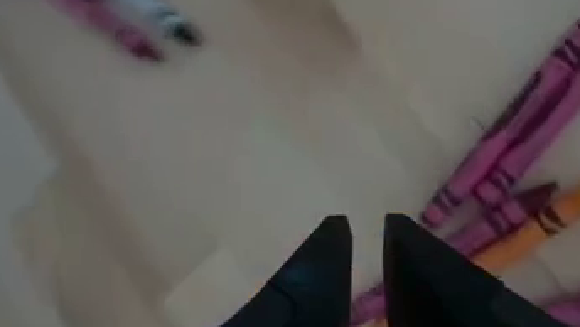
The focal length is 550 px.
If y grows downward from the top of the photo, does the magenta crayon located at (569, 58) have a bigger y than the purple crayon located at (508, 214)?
no
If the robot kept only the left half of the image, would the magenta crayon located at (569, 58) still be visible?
no
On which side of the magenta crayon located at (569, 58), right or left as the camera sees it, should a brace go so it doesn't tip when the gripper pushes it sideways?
right
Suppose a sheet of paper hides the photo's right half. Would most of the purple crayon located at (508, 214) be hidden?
yes
